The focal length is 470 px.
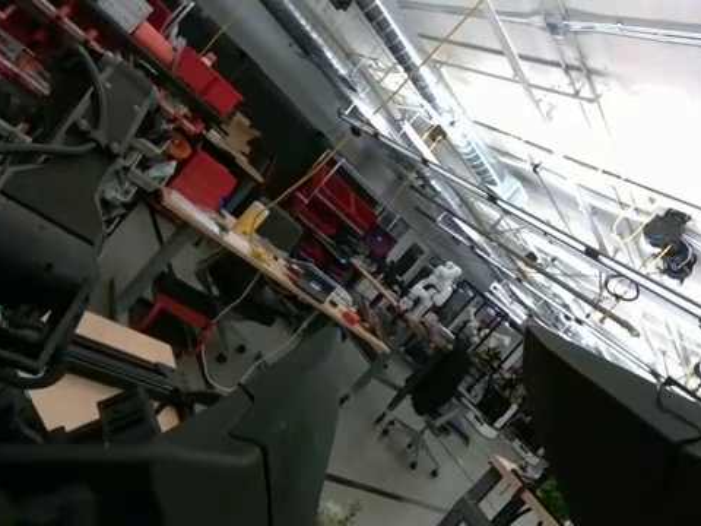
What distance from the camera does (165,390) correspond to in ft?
2.53

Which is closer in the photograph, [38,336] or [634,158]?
[38,336]

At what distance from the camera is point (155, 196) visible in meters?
2.15

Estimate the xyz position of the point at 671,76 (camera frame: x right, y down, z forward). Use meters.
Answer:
(1.937, -1.127, 2.700)

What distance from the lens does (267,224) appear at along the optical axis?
290.4 cm

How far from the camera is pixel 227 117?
211.9 cm

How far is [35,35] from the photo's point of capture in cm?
181.8

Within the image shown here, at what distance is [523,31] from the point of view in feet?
11.00

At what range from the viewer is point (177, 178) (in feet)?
7.37

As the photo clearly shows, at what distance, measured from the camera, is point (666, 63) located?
8.713 feet

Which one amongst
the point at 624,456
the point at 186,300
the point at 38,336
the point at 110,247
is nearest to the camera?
the point at 624,456

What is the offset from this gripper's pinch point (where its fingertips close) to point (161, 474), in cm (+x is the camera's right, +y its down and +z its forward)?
(-3.3, -0.3, -7.0)

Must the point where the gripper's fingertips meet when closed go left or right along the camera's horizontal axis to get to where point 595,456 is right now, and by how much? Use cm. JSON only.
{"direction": "right", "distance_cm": 2.0}

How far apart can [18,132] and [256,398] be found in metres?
2.22

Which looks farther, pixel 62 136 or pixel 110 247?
pixel 110 247

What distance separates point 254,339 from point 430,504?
1.77 metres

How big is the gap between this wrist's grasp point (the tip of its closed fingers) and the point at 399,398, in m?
4.18

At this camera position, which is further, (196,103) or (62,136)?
(196,103)

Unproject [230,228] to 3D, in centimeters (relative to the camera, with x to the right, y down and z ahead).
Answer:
(-62.5, -17.9, 252.0)

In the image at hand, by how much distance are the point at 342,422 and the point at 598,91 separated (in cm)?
306.7

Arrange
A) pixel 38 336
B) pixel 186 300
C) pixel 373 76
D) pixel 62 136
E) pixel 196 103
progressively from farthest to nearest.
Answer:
1. pixel 373 76
2. pixel 186 300
3. pixel 196 103
4. pixel 62 136
5. pixel 38 336

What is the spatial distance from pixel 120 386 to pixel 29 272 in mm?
526

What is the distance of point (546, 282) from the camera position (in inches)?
196.93

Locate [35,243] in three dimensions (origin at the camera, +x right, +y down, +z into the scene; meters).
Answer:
(-0.170, -0.011, 0.267)

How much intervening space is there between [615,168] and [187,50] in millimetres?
3415

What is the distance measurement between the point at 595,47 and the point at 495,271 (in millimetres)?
2665

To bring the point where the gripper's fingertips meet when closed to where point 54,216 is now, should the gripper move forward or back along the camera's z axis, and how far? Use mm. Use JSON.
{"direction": "forward", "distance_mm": 176}
